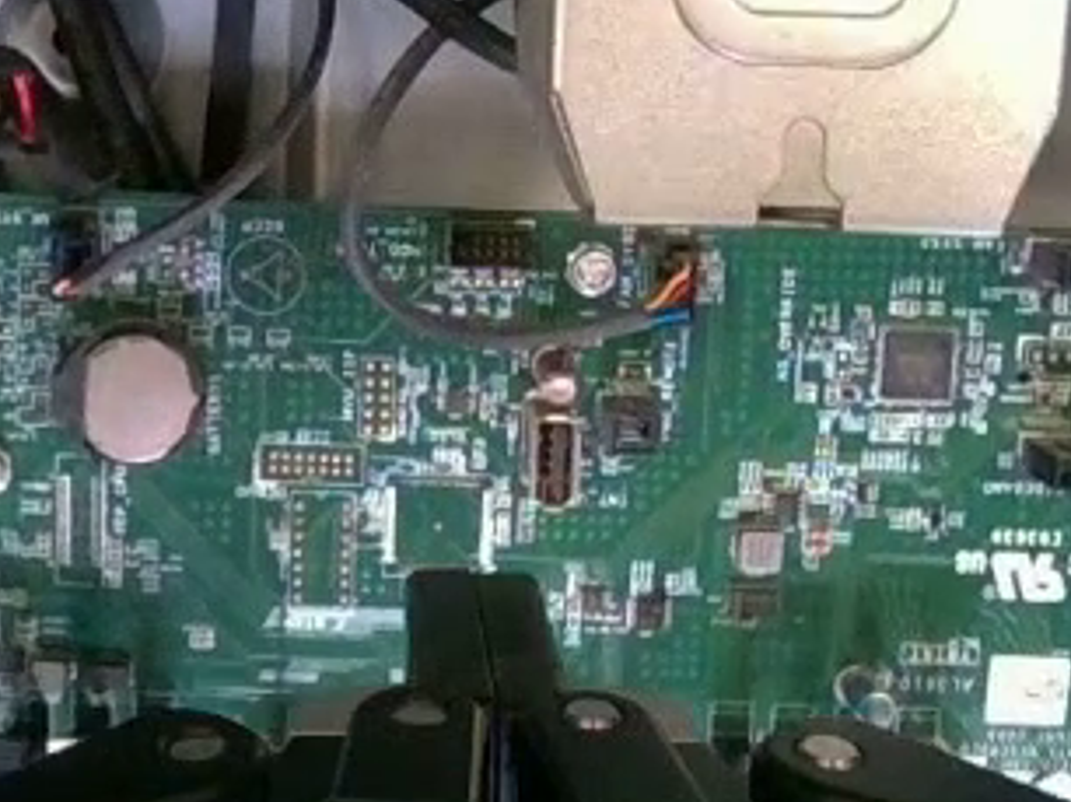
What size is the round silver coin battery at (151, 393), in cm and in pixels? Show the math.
Actual size ≈ 2.3 cm
Edge pixels: (57, 393), (204, 393)
Size in the image = 204 - 57 = 147 px
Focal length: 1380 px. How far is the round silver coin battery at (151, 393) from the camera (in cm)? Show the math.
Depth = focal length * actual size / size in the image = 1380 * 2.3 / 147 = 21.6 cm
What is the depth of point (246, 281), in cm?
21.5
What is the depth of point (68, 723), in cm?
22.5
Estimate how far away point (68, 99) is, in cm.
21.9
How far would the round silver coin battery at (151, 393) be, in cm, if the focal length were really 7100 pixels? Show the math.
Depth = focal length * actual size / size in the image = 7100 * 2.3 / 147 = 111.1 cm
